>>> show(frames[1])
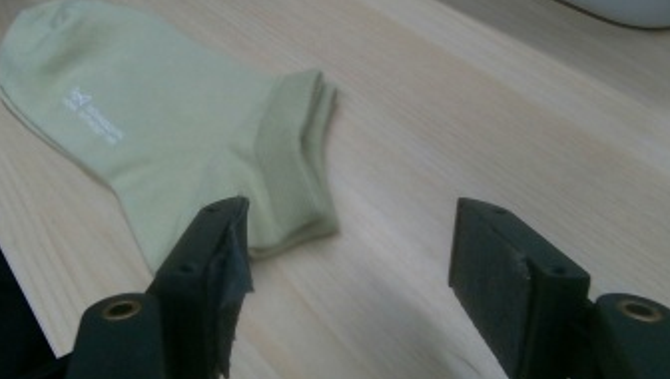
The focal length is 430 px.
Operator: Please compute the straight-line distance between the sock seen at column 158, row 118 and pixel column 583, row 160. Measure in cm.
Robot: That's roughly 17.1 centimetres.
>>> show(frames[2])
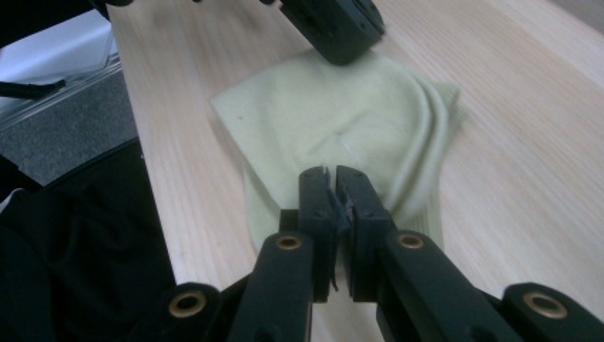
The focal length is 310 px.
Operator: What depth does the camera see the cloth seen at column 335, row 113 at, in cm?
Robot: 12.9 centimetres or so.
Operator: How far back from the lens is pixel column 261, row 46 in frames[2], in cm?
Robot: Estimated at 17.1 centimetres.
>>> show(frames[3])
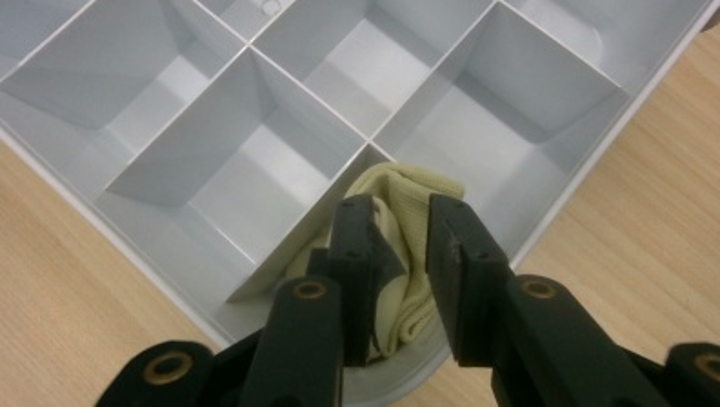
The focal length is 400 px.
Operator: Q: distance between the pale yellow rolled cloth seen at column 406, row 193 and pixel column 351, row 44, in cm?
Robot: 12.2 centimetres or so.
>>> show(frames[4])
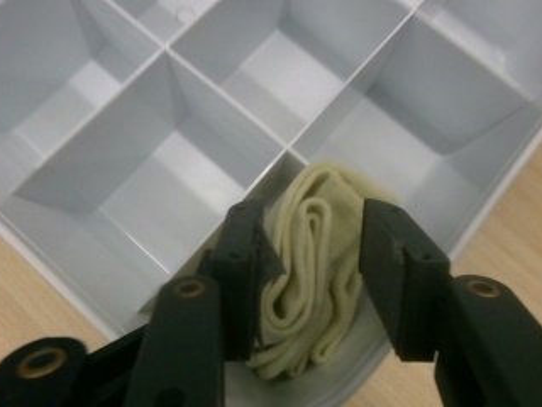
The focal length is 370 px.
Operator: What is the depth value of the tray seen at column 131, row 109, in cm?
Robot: Close to 15.2 centimetres.
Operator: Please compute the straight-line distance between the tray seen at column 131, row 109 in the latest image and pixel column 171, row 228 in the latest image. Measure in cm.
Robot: Approximately 6.0 centimetres.
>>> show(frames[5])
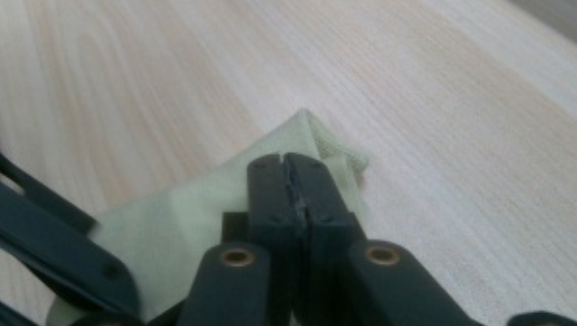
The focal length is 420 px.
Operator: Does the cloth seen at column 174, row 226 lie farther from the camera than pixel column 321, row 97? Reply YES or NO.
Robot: NO
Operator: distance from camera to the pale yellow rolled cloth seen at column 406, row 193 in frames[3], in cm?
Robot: Estimated at 12.5 centimetres.
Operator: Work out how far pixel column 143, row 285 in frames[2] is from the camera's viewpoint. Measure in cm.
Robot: Around 21.2 centimetres.
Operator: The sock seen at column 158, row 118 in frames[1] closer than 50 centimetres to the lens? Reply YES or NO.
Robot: YES
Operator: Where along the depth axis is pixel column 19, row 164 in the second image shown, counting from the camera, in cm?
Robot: The camera is 97.1 centimetres from pixel column 19, row 164 in the second image shown.
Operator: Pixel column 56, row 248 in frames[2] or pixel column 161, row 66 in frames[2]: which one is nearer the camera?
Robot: That's pixel column 161, row 66 in frames[2].
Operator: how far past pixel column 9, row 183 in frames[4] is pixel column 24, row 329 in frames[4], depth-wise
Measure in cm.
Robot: Roughly 3.6 centimetres.
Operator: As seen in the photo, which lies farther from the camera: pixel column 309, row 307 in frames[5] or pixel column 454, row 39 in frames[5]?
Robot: That's pixel column 454, row 39 in frames[5].
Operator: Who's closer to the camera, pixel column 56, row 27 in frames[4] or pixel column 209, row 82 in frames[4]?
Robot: Closer: pixel column 209, row 82 in frames[4]
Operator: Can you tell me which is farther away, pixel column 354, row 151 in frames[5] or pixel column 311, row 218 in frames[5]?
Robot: Pixel column 354, row 151 in frames[5], by depth.
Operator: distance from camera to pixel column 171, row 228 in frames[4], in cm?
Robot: Roughly 18.2 centimetres.
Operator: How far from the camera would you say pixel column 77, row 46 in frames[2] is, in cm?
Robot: It's roughly 109.3 centimetres from the lens.
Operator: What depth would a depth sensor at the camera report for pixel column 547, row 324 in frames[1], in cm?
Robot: Somewhere near 7.2 centimetres.
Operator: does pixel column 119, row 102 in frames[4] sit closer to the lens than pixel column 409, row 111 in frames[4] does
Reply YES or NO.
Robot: YES
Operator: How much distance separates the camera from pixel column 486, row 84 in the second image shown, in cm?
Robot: Looks like 13.7 centimetres.
